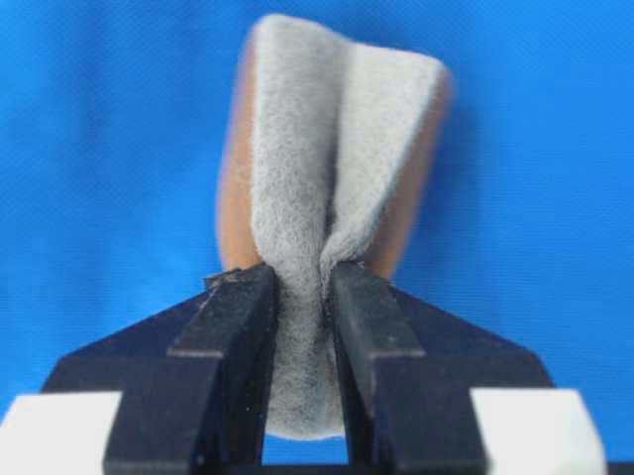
**Checking: how far is point [158, 82] from my camera right now (cm)?**
17.7 centimetres from the camera.

**Checking: how far is point [574, 268] from my camera right now (cm)?**
17.5 centimetres from the camera.

**Checking: how far is point [21, 74] from my camera right now (cm)?**
17.8 centimetres from the camera.

**Checking: how far is point [187, 191] from my camera right now (cm)?**
17.6 centimetres from the camera.

**Checking: how far is point [130, 91] from my camera right now (cm)?**
17.7 centimetres from the camera.

**Checking: how far is point [122, 315] from my camera right now (cm)?**
17.7 centimetres from the camera.

**Find the depth of point [457, 196]. Report lengths in cm.**
I'd say 17.6 centimetres.

